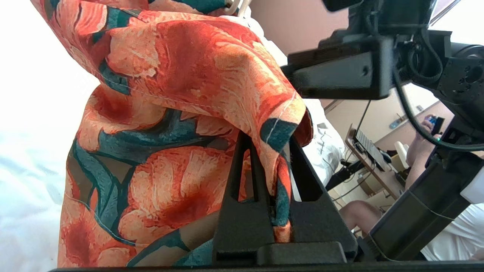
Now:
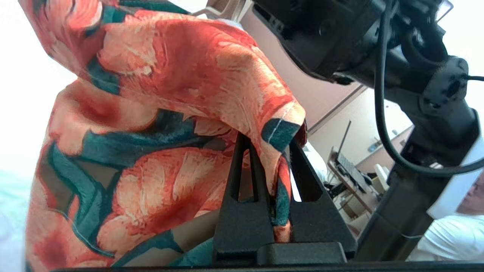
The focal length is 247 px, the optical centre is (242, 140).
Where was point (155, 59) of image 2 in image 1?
[158, 61]
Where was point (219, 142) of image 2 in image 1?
[221, 142]
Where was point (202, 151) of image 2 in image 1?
[207, 150]
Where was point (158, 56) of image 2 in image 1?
[161, 58]
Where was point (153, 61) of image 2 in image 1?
[156, 63]
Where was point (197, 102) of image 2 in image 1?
[200, 102]
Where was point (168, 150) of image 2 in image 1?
[175, 148]
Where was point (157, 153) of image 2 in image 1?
[165, 151]
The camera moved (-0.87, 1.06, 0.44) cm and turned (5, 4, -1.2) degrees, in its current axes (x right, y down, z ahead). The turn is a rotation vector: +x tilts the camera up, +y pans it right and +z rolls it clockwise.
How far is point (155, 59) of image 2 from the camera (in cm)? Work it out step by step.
In image 1: (158, 61)
Lens distortion: small
Corrected for the turn = (158, 61) rotated by (-5, -4, 1.2) degrees = (142, 81)
Parallax in y = 81 - 59 = 22 px
Pixels from centre = 81 - 140 = -59 px
Depth = (focal length * move down - pixels from centre * move ahead) / parallax = (247 * 1.06 - (-59) * 0.44) / 22 = (261.82 - (-25.96)) / 22 = 287.78 / 22 = 13.1 cm
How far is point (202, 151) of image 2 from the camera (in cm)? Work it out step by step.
In image 1: (207, 150)
Lens distortion: small
Corrected for the turn = (207, 150) rotated by (-5, -4, 1.2) degrees = (188, 171)
Parallax in y = 171 - 151 = 20 px
Pixels from centre = 171 - 140 = 31 px
Depth = (focal length * move down - pixels from centre * move ahead) / parallax = (247 * 1.06 - 31 * 0.44) / 20 = (261.82 - 13.64) / 20 = 248.18 / 20 = 12.4 cm
